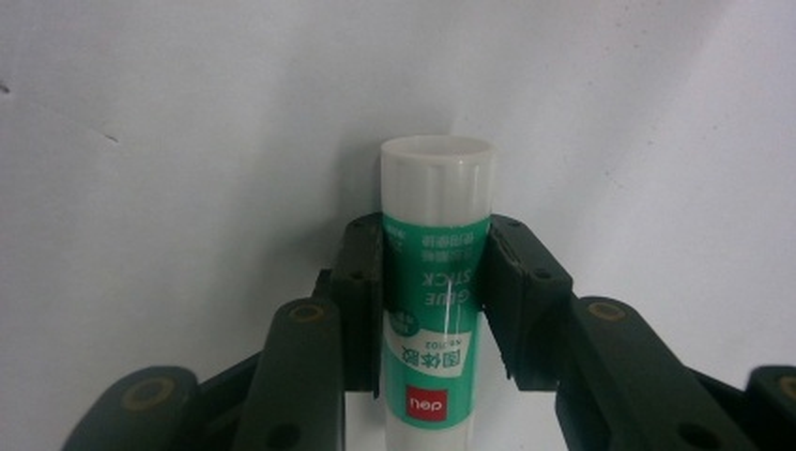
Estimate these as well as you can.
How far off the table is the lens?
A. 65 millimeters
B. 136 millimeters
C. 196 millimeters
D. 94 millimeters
D. 94 millimeters

